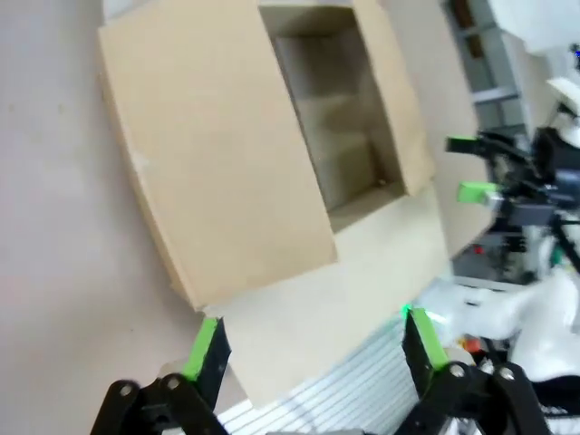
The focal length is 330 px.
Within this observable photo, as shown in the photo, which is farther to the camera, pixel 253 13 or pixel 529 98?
pixel 529 98

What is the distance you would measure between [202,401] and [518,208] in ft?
0.99

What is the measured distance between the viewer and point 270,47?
219mm

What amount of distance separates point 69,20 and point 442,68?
27.45 inches

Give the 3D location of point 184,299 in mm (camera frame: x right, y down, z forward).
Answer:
(-119, 87, 352)

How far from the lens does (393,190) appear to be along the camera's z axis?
0.43 m

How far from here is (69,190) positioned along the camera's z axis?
0.28 meters

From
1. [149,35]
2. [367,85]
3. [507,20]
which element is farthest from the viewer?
[507,20]

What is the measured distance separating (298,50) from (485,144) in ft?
0.91

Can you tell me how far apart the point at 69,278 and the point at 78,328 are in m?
0.06

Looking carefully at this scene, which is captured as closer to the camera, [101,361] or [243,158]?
[243,158]

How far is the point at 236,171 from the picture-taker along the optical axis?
0.770 ft

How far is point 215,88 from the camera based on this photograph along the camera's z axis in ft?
0.72

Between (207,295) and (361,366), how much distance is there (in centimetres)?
56.4

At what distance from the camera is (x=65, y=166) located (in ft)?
0.91

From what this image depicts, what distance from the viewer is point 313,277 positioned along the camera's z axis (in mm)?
322

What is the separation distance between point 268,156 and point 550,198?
276mm

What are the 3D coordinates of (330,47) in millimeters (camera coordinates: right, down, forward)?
(61, -264, 447)

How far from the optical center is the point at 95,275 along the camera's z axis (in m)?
0.30

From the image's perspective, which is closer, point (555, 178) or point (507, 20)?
point (555, 178)

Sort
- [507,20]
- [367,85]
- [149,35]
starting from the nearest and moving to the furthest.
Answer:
[149,35], [367,85], [507,20]

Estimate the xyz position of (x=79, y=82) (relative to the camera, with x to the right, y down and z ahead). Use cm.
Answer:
(-22.5, -14.9, 27.8)

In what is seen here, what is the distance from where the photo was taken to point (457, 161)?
0.64 m
